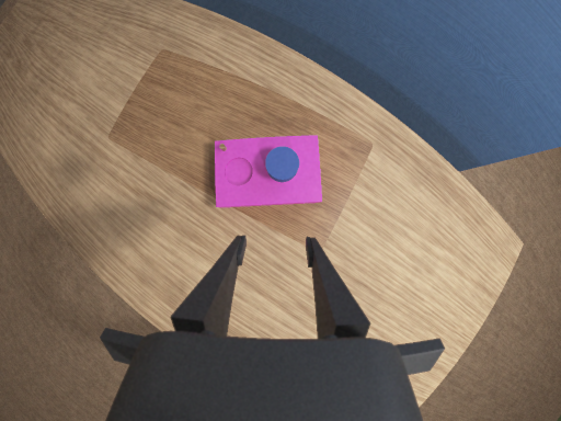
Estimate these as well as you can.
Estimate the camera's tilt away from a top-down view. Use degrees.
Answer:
about 1°
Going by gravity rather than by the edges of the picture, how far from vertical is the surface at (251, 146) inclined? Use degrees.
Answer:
about 90°
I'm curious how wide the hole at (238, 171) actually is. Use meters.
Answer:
about 0.04 m
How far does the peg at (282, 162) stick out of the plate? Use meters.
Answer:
about 0.03 m
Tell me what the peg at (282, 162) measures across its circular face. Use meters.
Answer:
about 0.04 m
